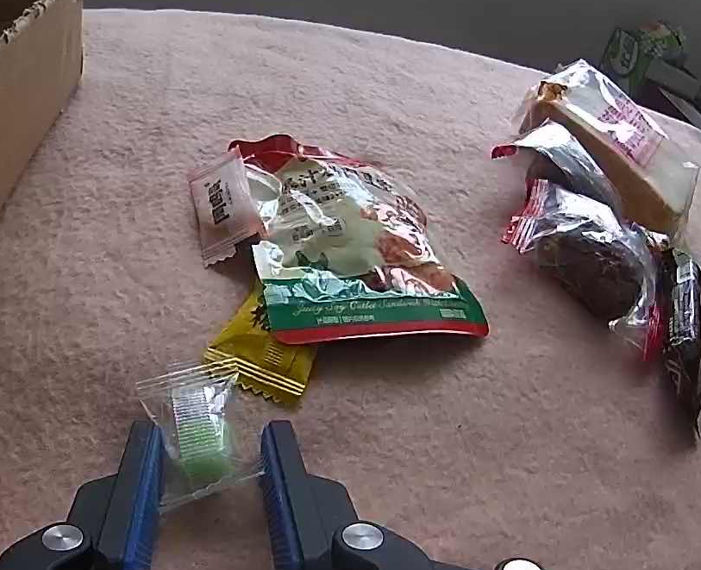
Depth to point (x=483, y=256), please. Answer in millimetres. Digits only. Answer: 210
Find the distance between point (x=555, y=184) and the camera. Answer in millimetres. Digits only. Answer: 227
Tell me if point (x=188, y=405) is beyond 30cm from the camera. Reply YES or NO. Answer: NO
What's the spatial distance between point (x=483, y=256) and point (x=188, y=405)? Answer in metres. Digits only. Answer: 0.134
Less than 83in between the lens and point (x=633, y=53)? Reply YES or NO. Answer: YES
